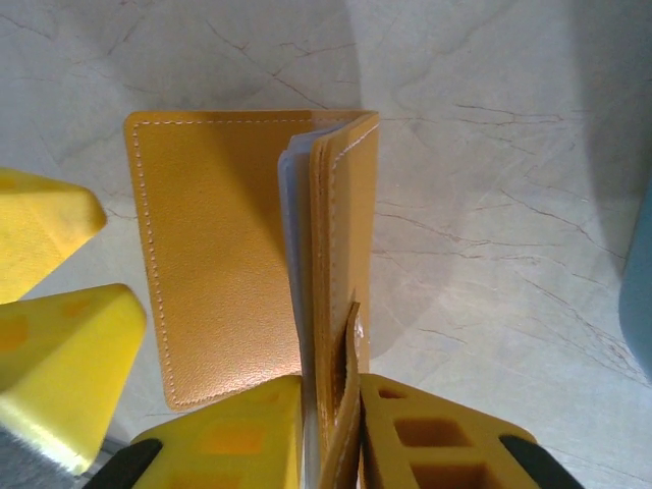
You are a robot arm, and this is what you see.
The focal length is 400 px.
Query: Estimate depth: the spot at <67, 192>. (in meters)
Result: It's roughly 0.134 meters from the lens.
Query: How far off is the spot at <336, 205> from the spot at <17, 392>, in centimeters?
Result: Just about 6.9 centimeters.
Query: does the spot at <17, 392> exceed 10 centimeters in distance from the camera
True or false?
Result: false
